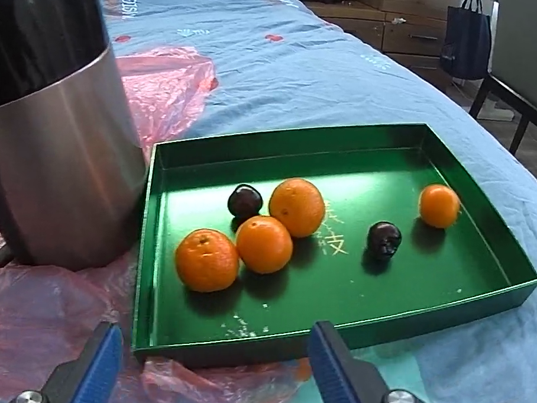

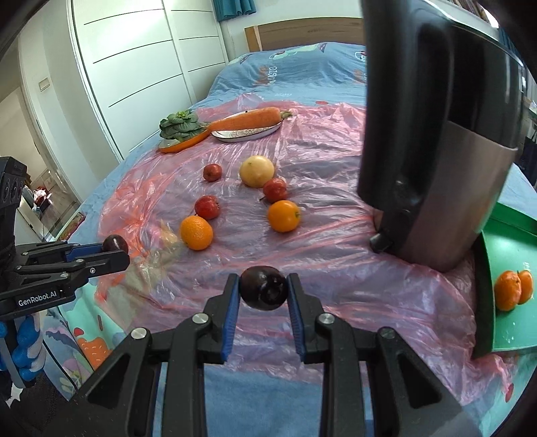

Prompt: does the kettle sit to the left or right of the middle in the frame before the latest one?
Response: Left

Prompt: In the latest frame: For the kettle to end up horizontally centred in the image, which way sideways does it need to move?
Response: Left

